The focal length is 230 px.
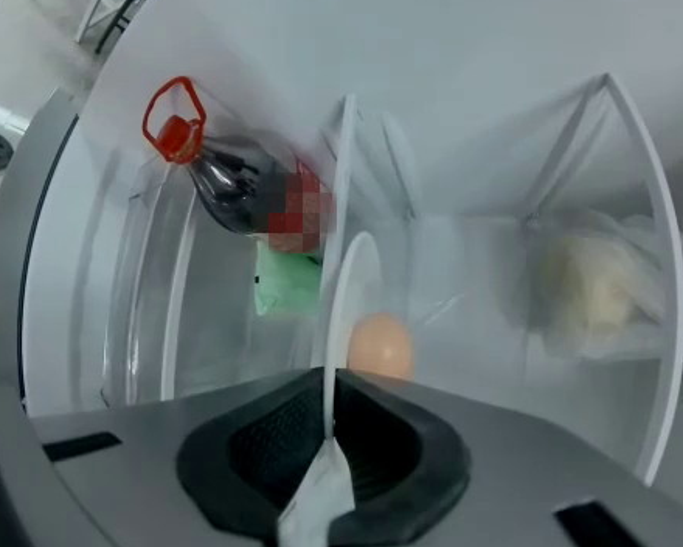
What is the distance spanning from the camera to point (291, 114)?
0.605 ft

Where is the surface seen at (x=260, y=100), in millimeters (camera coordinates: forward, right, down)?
(167, -71, -149)

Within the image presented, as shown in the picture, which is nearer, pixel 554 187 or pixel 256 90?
pixel 256 90

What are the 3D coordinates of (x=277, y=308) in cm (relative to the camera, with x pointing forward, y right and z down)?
(30.0, -8.4, 4.6)

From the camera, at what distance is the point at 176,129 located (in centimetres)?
13.8

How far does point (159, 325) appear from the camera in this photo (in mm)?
200

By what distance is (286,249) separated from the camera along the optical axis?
27.1 centimetres

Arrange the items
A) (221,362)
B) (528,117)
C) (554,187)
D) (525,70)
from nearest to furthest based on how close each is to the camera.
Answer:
(525,70)
(528,117)
(554,187)
(221,362)

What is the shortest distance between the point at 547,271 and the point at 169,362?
45.9 centimetres

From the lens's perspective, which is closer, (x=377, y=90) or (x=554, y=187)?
(x=377, y=90)

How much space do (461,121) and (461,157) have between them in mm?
56

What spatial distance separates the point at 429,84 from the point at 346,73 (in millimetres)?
63

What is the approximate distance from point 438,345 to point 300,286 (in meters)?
0.243

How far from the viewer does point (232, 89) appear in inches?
6.06

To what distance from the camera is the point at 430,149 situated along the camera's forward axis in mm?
218

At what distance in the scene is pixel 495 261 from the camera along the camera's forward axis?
1.138 ft

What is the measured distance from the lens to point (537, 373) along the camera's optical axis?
0.297 meters
